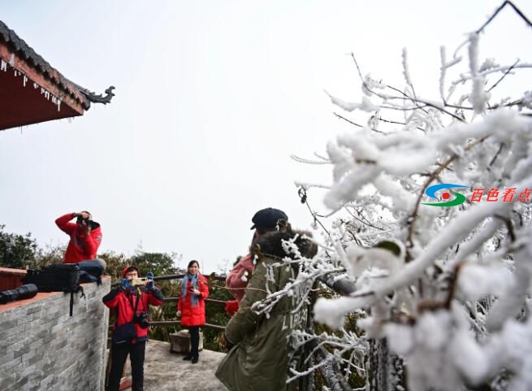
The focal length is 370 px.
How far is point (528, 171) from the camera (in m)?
1.216
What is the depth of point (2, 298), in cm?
307.4
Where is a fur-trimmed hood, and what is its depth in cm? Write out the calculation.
Location: (276, 244)
Edge pixels: (251, 245), (315, 244)
Span in the image = √((315 − 251)² + (245 − 244)²) = 64 px
Real span ≈ 47.9 cm
Depth = focal length × real span ÷ span in the image = 370 × 47.9 ÷ 64 = 276.9 cm
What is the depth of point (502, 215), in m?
1.202
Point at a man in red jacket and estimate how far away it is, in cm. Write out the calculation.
Location: (83, 244)
Edge pixels: (74, 213), (93, 280)
Span in the image = √((93 − 74)² + (280 − 213)²) = 70 px
Real span ≈ 86.9 cm
Depth = focal length × real span ÷ span in the image = 370 × 86.9 ÷ 70 = 459.3 cm
